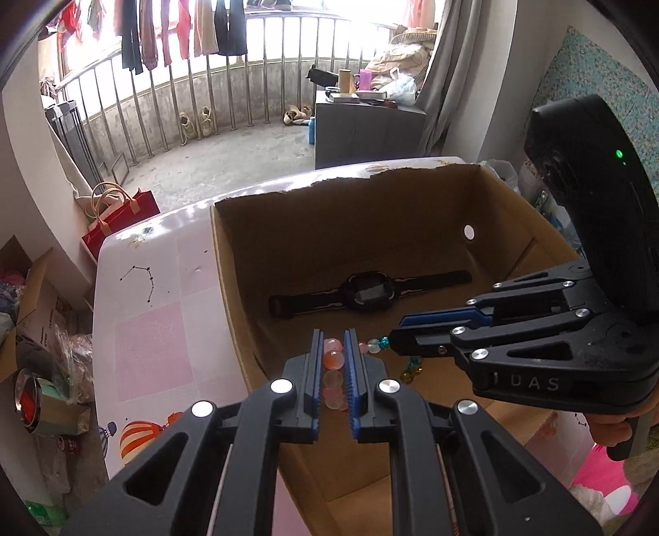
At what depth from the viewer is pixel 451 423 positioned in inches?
2.57

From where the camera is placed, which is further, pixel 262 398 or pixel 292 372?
pixel 292 372

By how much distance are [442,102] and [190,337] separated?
5.077ft

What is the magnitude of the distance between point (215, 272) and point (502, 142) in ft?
5.287

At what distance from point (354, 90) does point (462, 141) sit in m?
0.670

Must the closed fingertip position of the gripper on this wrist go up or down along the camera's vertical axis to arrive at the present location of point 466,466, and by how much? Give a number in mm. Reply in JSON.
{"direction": "down", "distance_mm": 18}

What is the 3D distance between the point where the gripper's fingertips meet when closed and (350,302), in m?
0.095

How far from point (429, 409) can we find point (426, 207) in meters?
0.220

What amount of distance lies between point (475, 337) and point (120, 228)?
1036 millimetres

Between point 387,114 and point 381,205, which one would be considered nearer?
point 381,205

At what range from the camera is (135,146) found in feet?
4.306

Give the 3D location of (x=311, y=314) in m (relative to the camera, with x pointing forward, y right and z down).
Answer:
(0.223, -0.016, 0.034)

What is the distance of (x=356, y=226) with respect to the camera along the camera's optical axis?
0.737 ft

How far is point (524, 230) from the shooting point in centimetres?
20.6

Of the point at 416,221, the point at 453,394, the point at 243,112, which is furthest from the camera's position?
the point at 243,112

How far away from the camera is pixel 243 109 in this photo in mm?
1584

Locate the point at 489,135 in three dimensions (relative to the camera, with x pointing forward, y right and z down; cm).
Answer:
(100.5, 85.9, -75.9)

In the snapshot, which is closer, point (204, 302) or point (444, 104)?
point (204, 302)

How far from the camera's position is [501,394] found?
0.083m

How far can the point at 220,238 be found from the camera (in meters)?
0.144

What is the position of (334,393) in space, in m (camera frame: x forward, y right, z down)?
(0.114, 0.002, 0.057)

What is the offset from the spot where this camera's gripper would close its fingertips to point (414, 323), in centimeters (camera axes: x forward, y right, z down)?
(2.8, 5.7, -0.3)

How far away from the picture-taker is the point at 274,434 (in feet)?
0.203

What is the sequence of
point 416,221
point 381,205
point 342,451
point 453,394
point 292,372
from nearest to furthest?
1. point 292,372
2. point 342,451
3. point 453,394
4. point 381,205
5. point 416,221

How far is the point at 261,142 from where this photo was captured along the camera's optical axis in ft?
4.983

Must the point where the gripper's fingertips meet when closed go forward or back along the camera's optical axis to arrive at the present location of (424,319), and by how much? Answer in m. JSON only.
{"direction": "forward", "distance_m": 0.026}

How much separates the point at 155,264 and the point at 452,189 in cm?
34.6
